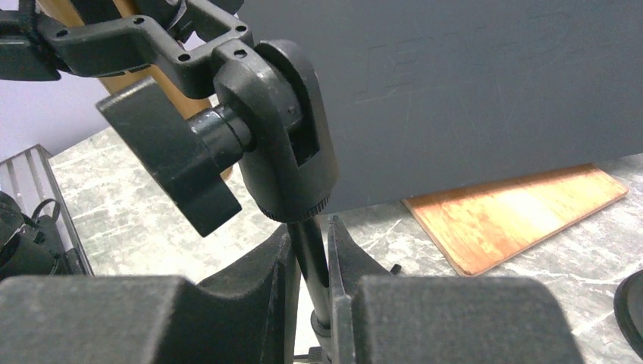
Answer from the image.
- what's the real distance the point at (607, 227) to the point at (45, 204)
- Approx. 0.71 meters.
- The point at (45, 204) — depth?
- Approx. 0.46 meters.
- Estimate how far from the lens the point at (607, 227) is.
- Approx. 0.35 meters.
- camera to the point at (117, 59) distance pls
- Approx. 0.12 meters.
